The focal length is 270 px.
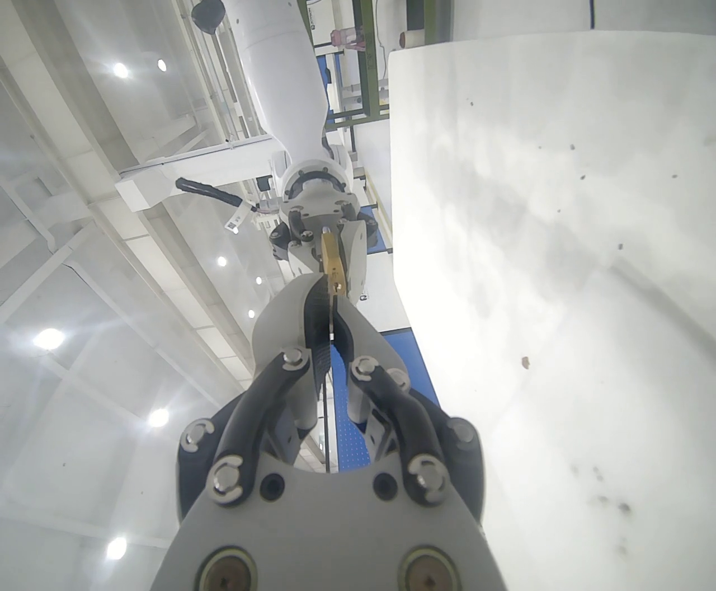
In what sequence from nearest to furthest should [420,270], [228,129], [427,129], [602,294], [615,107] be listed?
[615,107] → [602,294] → [427,129] → [420,270] → [228,129]

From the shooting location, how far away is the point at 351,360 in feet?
0.331

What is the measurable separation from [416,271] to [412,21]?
5.492 feet

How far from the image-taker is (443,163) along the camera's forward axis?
0.357 m

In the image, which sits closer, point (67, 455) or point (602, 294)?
point (602, 294)

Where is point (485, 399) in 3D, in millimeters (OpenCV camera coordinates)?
(194, 133, 346)

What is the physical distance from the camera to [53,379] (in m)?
2.669

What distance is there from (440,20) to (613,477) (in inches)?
79.87

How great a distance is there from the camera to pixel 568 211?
174 mm

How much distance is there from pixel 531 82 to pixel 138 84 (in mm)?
5065

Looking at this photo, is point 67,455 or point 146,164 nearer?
point 67,455

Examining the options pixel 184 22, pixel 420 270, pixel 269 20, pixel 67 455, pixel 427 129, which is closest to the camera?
pixel 269 20

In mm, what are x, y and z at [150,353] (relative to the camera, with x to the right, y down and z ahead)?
(-2720, 792, 3768)

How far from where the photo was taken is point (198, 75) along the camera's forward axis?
386.3 cm

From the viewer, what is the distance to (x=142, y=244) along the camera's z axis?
11.777 ft

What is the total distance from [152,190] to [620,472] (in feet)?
14.598

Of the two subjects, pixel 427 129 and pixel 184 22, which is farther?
pixel 184 22

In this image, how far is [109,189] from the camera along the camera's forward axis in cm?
306.3

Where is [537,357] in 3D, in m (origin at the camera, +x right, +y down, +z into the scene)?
(0.176, 0.052, 0.230)

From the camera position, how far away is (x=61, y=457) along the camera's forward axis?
259.9 cm

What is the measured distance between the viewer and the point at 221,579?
0.146ft

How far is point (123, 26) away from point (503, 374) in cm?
535.5

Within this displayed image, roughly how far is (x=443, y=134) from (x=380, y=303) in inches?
110.29
